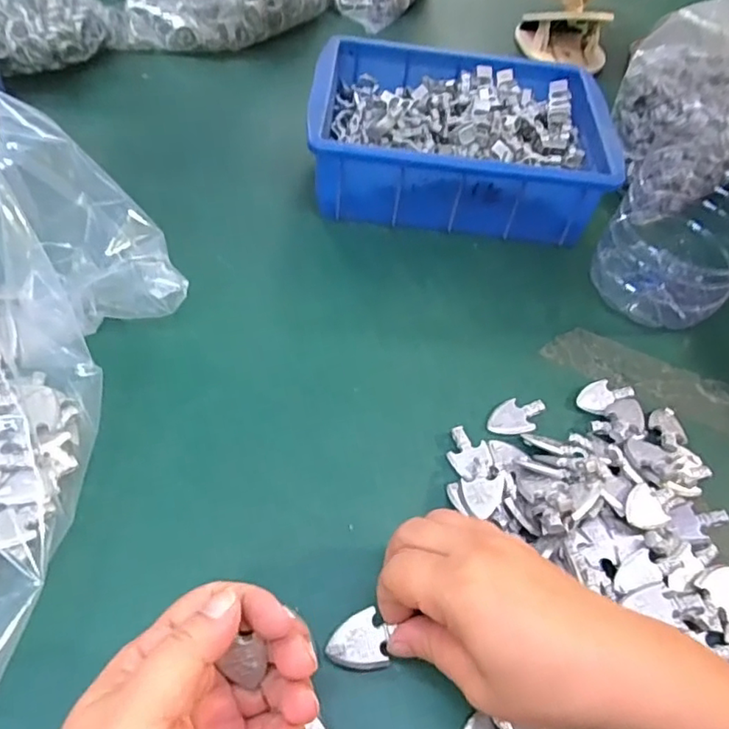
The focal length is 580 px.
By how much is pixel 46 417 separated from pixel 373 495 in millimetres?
192

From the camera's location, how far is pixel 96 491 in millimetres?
320

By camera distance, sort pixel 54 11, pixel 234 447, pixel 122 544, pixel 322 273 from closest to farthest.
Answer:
1. pixel 122 544
2. pixel 234 447
3. pixel 322 273
4. pixel 54 11

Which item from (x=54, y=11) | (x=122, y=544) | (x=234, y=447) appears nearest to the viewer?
(x=122, y=544)

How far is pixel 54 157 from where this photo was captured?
1.245 feet

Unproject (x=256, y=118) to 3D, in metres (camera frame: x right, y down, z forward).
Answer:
(-0.102, -0.233, 0.551)

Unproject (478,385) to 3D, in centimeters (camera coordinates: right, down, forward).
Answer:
(7.8, 1.4, 40.1)

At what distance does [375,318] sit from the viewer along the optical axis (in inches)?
16.61

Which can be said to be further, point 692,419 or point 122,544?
point 692,419

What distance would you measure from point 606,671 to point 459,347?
0.786 feet

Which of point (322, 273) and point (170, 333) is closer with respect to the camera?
point (170, 333)

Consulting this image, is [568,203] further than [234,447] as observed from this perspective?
Yes

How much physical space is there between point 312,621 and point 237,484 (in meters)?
0.091

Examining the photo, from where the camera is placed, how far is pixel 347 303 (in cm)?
42.6

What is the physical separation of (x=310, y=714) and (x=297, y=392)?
196 mm

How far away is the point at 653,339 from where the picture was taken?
440mm

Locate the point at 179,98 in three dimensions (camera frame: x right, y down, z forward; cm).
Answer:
(-18.1, -26.1, 57.0)

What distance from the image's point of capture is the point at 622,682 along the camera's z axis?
21.5cm

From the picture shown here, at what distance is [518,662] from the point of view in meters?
0.222

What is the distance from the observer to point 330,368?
39.2 centimetres

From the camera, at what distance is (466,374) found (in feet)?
1.331

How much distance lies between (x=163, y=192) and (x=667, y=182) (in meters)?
0.429

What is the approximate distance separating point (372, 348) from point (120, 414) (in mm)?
167
